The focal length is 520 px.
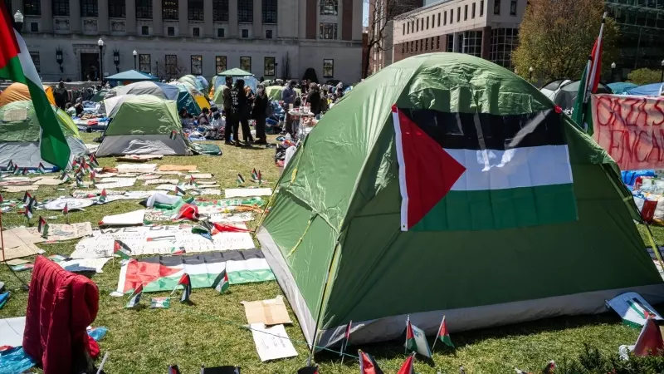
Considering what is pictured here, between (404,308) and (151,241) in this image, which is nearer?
(404,308)

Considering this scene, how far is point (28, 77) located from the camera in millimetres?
5234

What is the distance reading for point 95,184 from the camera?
976 centimetres

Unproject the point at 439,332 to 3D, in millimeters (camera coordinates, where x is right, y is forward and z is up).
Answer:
(866, 4195, -1167)

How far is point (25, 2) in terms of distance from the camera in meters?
49.8

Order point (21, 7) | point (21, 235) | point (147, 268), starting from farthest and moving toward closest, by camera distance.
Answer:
1. point (21, 7)
2. point (21, 235)
3. point (147, 268)

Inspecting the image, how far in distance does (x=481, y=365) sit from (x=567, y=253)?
1.49m

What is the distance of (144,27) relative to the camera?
52375 mm

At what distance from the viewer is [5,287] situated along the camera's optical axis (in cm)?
511

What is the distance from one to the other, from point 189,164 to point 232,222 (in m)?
5.02

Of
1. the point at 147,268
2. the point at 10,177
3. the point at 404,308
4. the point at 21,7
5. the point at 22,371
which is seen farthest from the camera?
the point at 21,7

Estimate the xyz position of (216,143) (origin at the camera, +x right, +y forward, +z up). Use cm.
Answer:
(-342, 1540, 129)

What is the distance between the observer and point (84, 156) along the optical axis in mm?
11773

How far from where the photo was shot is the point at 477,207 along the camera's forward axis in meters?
4.60

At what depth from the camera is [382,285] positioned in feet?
14.3

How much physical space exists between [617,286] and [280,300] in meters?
3.18

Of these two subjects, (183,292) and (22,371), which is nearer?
(22,371)

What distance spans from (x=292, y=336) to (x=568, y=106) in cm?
1994

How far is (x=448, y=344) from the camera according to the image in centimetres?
415

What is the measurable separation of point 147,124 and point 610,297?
436 inches

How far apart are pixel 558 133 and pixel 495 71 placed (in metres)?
0.84

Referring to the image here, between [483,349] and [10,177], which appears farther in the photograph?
[10,177]

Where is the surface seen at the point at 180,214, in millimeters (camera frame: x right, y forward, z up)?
(-2258, 7762, -402)
